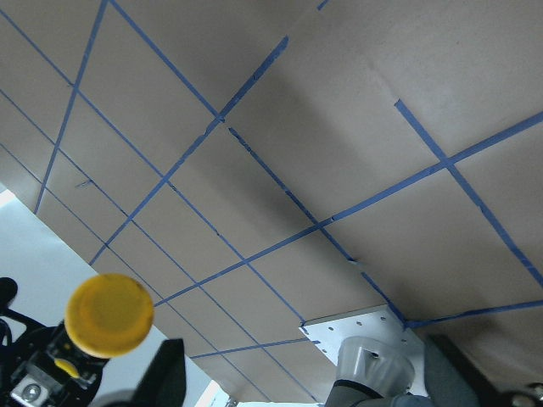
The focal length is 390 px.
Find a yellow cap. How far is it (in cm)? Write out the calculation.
Position in the image: (108, 318)
Endpoints: (79, 286), (137, 344)
Apparent size = sqrt((137 - 79)**2 + (344 - 286)**2) = 82 px
Real size ~ 5.4 cm
Depth = focal length * real size / apparent size = 390 * 5.4 / 82 = 25.7 cm
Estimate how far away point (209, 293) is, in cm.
102.5
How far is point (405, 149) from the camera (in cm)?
49.8
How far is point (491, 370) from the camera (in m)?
0.67
